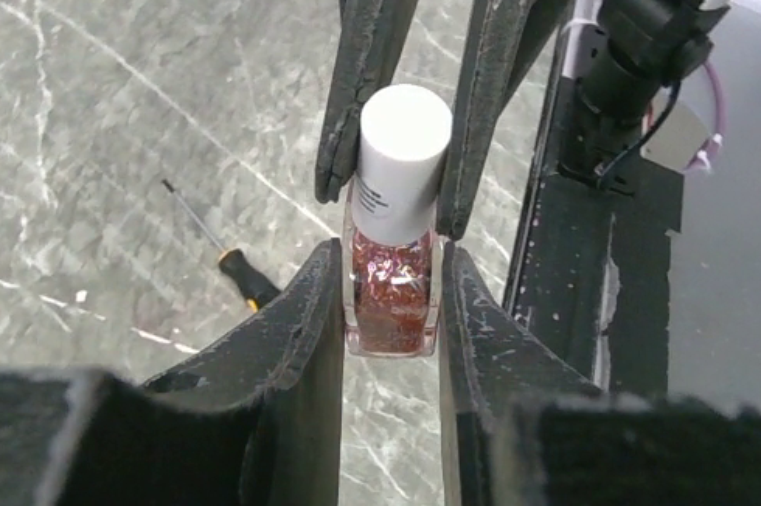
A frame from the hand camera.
In camera coordinates, the white cap @ (404, 114) has a depth of 11.0 centimeters.
To grasp the white cap @ (404, 114), the gripper must open about 1.3 centimeters.
